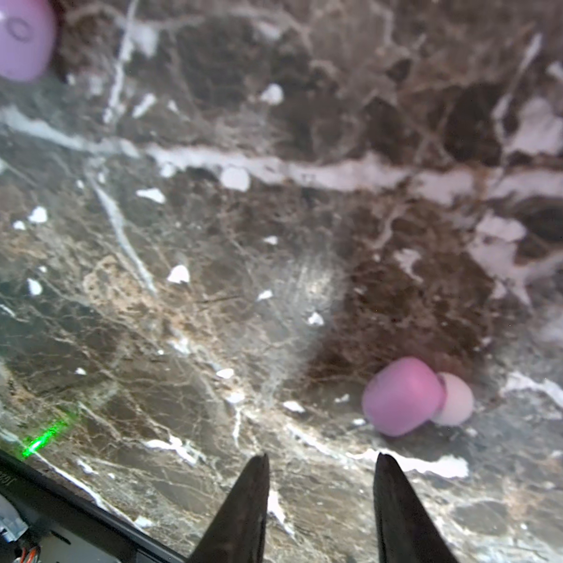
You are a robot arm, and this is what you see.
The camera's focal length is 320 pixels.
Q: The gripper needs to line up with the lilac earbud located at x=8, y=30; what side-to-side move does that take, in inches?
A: 2.7 inches left
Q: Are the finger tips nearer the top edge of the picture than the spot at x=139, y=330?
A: No
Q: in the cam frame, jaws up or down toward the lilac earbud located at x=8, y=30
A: Up
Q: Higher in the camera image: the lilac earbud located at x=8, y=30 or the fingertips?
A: The lilac earbud located at x=8, y=30
